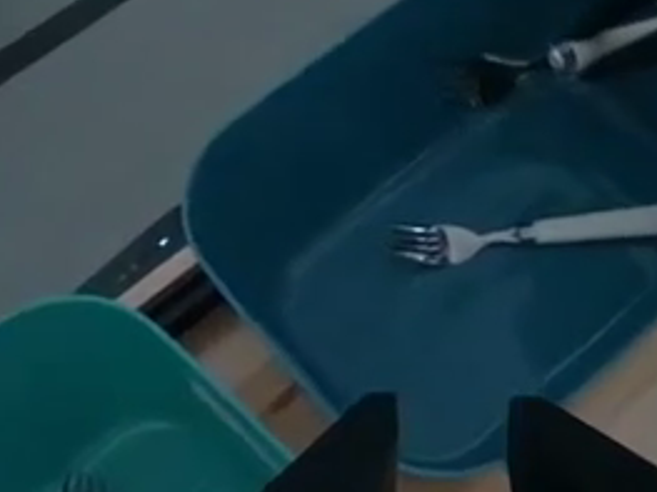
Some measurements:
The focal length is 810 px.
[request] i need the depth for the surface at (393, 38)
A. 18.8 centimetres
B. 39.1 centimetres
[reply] B
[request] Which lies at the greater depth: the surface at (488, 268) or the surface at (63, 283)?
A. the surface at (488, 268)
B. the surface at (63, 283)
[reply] B
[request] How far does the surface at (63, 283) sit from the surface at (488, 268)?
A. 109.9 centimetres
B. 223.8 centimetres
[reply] A
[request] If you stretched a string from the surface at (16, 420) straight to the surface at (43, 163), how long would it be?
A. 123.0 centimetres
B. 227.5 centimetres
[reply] A
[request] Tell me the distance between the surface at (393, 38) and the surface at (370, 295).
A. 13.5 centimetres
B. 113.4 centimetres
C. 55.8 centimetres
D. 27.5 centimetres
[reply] A
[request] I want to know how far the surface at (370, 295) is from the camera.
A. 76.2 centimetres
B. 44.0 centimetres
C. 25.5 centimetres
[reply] B
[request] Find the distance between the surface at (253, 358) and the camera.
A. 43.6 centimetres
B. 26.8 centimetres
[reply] A
